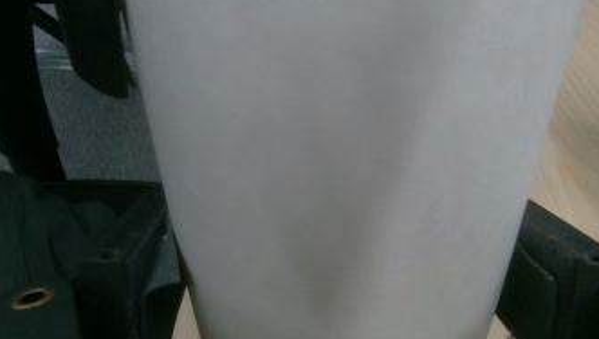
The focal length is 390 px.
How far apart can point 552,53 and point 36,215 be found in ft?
1.153

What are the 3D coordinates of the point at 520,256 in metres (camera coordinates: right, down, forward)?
(0.043, 0.017, 0.077)

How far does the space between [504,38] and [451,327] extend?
0.047 m

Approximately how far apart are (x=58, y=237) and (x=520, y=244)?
0.318 metres

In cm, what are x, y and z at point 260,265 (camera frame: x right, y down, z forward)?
(-0.6, 1.5, 6.0)

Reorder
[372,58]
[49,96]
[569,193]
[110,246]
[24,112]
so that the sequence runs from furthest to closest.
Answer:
[49,96], [24,112], [569,193], [110,246], [372,58]

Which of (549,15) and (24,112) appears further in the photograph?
(24,112)

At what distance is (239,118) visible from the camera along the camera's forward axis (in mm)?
50

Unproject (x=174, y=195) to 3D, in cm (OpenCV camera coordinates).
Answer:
(-2.1, 0.4, 6.5)

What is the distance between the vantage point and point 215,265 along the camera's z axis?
0.064 metres

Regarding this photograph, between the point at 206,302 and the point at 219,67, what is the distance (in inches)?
1.71

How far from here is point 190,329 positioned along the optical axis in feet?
0.579

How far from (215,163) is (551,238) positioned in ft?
0.205

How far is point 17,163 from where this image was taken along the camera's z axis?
419 mm

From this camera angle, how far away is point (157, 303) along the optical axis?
7.0 cm

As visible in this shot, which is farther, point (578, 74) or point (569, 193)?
point (578, 74)

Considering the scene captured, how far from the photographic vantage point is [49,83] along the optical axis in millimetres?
1189

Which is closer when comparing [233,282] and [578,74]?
[233,282]

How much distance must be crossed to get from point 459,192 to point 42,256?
1.038 feet

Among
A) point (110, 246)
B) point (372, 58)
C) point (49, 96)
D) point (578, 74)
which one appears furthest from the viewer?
point (49, 96)

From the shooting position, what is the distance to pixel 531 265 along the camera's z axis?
7.4 cm

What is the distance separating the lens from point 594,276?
6.5 cm

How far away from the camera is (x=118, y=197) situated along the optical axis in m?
0.400
